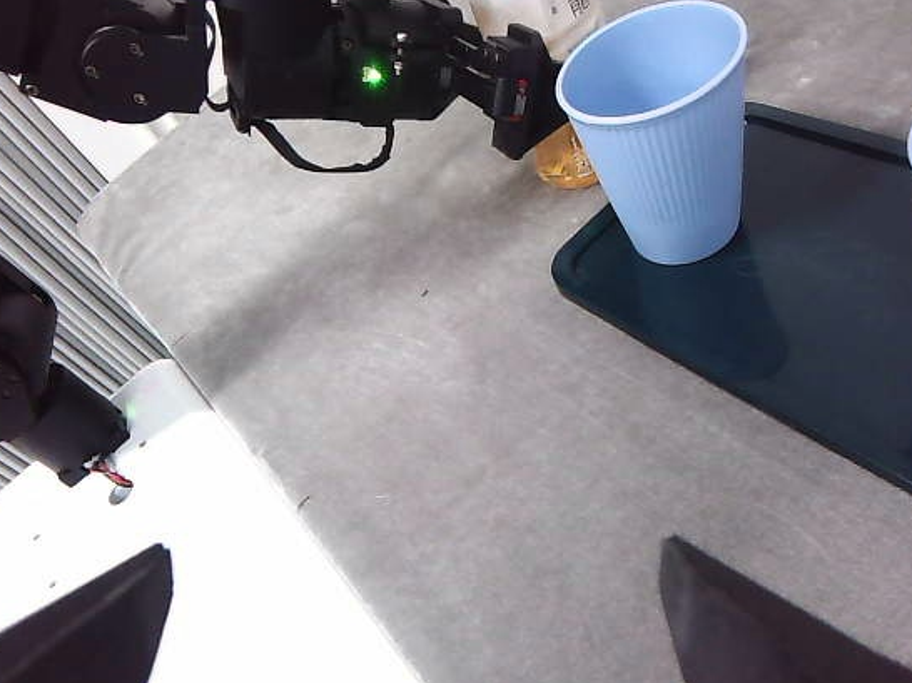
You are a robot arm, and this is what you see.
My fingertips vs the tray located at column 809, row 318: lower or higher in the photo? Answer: lower
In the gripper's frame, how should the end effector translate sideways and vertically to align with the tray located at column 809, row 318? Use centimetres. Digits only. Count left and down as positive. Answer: -18.4, 2.8
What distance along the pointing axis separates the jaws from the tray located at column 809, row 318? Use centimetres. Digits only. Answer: 23.7
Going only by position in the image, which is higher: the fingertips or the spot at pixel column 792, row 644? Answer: the fingertips
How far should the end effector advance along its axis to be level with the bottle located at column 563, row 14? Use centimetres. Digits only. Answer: 34.6
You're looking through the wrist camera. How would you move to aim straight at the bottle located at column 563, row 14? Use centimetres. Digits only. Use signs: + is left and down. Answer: -7.9, -11.0
